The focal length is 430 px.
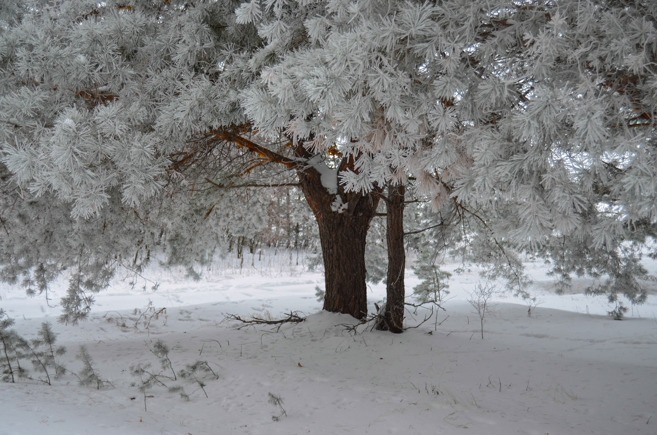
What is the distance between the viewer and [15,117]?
10.9 ft

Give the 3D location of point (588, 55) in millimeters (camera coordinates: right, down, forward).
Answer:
(1282, -798, 2109)

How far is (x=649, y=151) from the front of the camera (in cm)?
203

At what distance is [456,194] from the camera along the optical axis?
240 cm

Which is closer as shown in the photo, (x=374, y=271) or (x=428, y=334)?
(x=428, y=334)

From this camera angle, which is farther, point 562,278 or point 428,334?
point 562,278

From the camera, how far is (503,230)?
2.41 m

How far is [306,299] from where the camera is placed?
11438 mm

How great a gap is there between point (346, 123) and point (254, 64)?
1218 millimetres

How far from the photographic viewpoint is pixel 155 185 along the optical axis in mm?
3160

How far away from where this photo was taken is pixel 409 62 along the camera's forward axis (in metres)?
2.59

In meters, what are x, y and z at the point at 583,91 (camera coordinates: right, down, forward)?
(1.23, -0.61, 2.07)

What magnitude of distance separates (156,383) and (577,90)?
4284mm

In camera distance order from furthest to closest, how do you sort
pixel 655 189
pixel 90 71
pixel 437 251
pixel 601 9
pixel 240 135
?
pixel 437 251, pixel 240 135, pixel 90 71, pixel 601 9, pixel 655 189

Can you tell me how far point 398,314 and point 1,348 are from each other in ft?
15.6

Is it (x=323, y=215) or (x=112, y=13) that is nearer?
(x=112, y=13)

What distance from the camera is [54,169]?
2.96m

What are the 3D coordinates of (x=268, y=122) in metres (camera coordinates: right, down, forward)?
(-0.40, -0.63, 2.86)

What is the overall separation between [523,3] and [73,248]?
593cm

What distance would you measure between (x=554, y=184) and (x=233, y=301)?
31.9 ft

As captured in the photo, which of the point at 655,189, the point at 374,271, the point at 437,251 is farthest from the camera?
the point at 374,271

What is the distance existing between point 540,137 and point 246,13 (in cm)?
213

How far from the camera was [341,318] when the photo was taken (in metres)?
6.36
